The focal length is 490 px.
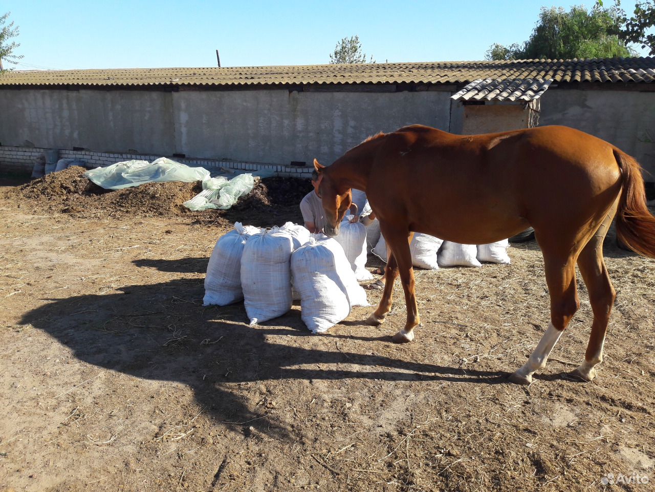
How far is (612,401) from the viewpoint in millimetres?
3184

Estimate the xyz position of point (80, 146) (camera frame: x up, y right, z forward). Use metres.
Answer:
(3.11, -7.73, 15.32)

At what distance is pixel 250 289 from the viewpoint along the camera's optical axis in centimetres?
450

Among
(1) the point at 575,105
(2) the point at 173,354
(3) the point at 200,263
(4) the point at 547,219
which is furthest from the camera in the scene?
(1) the point at 575,105

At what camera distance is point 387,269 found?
14.6ft

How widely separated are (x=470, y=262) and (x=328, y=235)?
7.82 ft

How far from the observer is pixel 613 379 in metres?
3.48

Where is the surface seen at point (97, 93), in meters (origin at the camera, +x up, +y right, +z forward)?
(4.59, -6.92, 14.79)

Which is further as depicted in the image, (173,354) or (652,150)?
(652,150)

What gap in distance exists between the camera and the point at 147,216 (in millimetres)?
9648

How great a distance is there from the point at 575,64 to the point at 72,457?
14.5m

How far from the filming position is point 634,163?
3156mm

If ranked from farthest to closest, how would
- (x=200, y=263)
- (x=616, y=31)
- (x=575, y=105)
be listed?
(x=616, y=31), (x=575, y=105), (x=200, y=263)

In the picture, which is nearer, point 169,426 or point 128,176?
point 169,426

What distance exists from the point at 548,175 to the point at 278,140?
33.7 ft

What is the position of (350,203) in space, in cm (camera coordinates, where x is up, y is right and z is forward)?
(42, 22, 477)

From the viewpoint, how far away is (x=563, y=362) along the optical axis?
3721 millimetres

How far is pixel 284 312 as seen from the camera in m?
4.56

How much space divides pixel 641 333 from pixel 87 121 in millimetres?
15486

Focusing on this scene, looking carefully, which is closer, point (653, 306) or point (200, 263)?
point (653, 306)

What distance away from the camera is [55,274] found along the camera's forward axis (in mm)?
5879

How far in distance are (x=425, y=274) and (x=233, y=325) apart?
2.61 meters

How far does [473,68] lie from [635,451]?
12.1m
